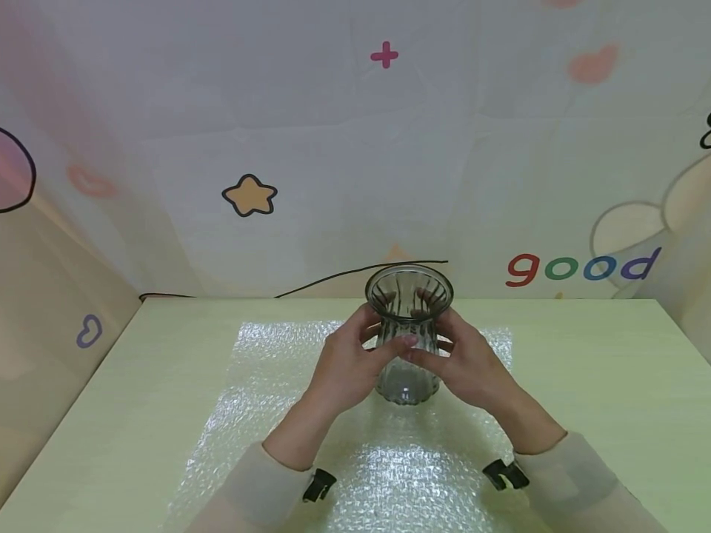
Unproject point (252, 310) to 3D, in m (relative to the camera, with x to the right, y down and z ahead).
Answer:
(-0.209, 0.100, 0.775)

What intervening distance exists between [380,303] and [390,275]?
44 mm

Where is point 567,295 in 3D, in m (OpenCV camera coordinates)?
(0.406, 0.062, 0.725)

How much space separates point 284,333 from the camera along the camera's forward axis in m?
0.68

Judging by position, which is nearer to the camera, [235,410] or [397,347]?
[397,347]

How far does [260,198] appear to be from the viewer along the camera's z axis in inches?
24.81

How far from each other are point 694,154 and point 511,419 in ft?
1.68

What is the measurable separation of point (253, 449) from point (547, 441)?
0.28 meters

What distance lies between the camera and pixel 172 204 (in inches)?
24.71

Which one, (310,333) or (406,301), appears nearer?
(406,301)

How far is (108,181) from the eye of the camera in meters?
0.59

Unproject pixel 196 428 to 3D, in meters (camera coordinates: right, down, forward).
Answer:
(-0.232, 0.263, 0.555)

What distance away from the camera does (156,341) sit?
69.8 cm

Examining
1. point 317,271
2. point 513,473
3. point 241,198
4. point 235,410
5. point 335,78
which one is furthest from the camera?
point 317,271

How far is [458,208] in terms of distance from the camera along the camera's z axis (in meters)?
0.63

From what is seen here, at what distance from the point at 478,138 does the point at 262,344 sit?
0.51 m

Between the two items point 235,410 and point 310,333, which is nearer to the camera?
point 235,410

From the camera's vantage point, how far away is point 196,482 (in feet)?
1.60

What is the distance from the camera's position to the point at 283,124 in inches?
21.82

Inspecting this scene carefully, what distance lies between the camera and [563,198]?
60.8cm

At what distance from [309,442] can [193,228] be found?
0.46 meters

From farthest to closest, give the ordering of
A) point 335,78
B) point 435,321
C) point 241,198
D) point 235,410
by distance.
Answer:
point 241,198, point 235,410, point 335,78, point 435,321

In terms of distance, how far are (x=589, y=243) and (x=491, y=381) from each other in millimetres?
418
